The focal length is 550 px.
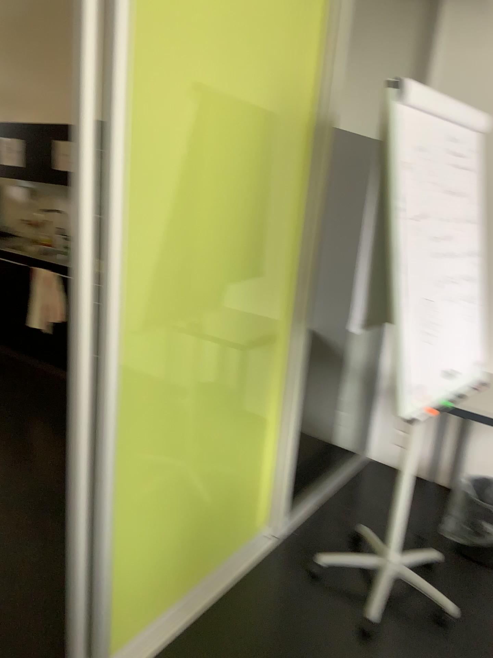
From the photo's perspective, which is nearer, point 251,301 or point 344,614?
point 251,301

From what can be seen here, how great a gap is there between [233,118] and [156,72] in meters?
0.33

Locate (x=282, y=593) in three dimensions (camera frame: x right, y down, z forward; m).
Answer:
(0.15, 1.10, 2.21)

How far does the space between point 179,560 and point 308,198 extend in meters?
1.45

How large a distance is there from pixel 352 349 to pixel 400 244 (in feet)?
5.17

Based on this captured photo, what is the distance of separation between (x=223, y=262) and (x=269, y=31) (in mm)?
797

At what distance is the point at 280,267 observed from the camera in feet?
6.80

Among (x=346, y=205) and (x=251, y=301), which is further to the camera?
(x=346, y=205)

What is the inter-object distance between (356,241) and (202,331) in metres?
1.59

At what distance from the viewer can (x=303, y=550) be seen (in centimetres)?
248

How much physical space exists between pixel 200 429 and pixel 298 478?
4.26 feet

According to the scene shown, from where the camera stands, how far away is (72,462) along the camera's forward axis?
1.62 m

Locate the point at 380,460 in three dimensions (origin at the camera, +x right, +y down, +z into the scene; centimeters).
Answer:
(83, 85, 336)

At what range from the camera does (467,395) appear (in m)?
2.27

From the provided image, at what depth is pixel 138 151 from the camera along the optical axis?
141cm

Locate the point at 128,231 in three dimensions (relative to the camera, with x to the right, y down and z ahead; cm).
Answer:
(-31, -24, 143)

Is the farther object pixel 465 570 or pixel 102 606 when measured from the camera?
pixel 465 570

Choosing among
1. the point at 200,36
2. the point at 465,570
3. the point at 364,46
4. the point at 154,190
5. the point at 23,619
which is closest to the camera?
the point at 154,190

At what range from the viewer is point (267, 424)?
2.24 metres

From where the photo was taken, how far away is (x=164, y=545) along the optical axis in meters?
1.89

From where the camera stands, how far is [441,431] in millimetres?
3104

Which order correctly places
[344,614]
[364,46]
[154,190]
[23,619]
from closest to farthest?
[154,190] < [23,619] < [344,614] < [364,46]

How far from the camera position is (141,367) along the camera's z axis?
1598 millimetres
